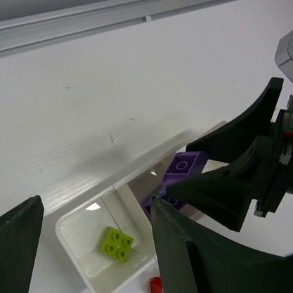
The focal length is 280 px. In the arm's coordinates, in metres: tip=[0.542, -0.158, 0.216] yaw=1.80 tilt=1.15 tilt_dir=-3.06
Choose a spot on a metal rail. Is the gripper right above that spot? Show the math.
Metal rail: pixel (21, 36)
Going straight down, the gripper lands at: (54, 220)
Offset right in the image: about -0.050 m
Offset up in the image: about 0.245 m
Image right, in the arm's axes = (cos(yaw), sin(yaw)) = (cos(1.80), sin(1.80)) = (-0.227, 0.974)
Image up, in the arm's axes = (-sin(yaw), cos(yaw)) = (-0.974, -0.227)
Move = offset right * image right + offset up * image up = -0.050 * (-0.227, 0.974) + 0.245 * (-0.974, -0.227) = (-0.227, -0.104) m
Target = tip + move = (0.542, -0.158) + (-0.227, -0.104) = (0.315, -0.262) m
Distance to move = sqrt((-0.227)^2 + (-0.104)^2) = 0.250 m
Lined up (within 0.02 m)? 0.250 >= 0.02, so no
